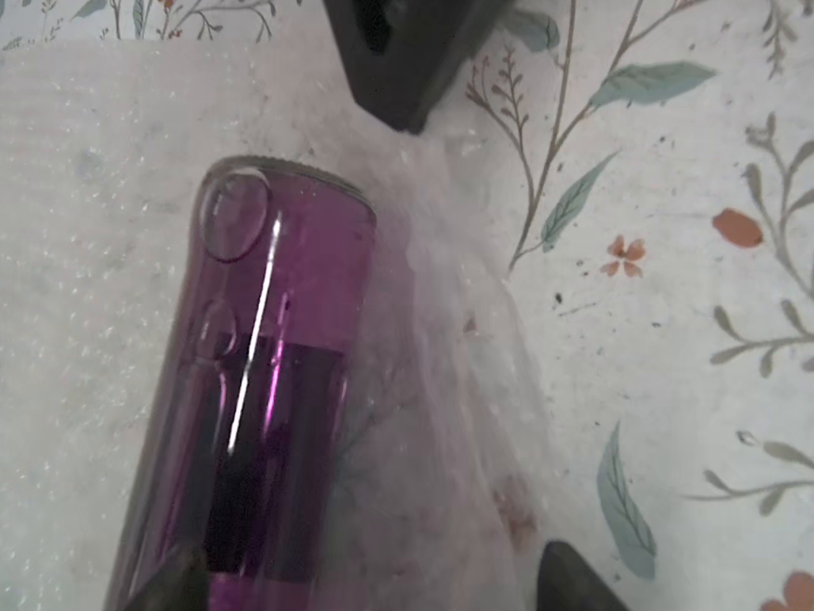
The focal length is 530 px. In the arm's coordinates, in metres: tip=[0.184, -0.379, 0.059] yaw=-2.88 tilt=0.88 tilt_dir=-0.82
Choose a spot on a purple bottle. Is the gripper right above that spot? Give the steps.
Purple bottle: pixel (235, 472)
Spot straight below the gripper: (478, 526)
Offset right in the picture ≈ -0.047 m
Offset up in the picture ≈ 0.013 m
Picture right, in the arm's axes = (cos(yaw), sin(yaw)) = (cos(-2.88), sin(-2.88)) = (-0.966, -0.259)
Picture up, in the arm's axes = (-sin(yaw), cos(yaw)) = (0.259, -0.966)
Move = offset right × picture right + offset up × picture up = -0.047 × (-0.966, -0.259) + 0.013 × (0.259, -0.966) = (0.049, 0.000) m
Target = tip + move = (0.184, -0.379) + (0.049, 0.000) = (0.233, -0.379) m
Length of the move = √(0.049² + 0.000²) = 0.049 m
Lined up (within 0.02 m)? 0.049 ≥ 0.02, so no
